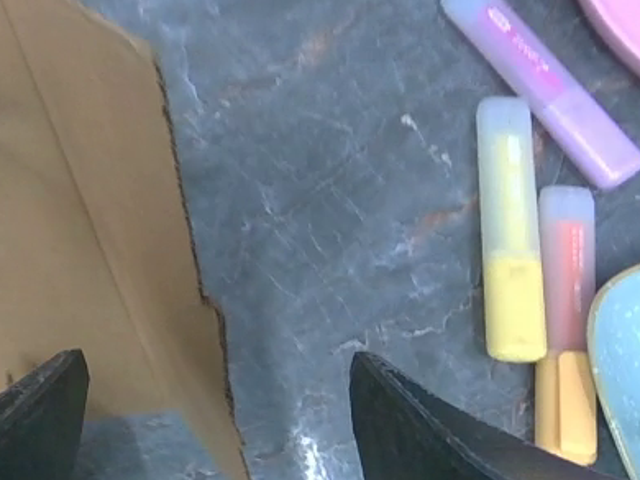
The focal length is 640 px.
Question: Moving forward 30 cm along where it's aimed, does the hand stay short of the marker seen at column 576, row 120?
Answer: no

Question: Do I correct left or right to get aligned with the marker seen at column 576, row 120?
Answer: right

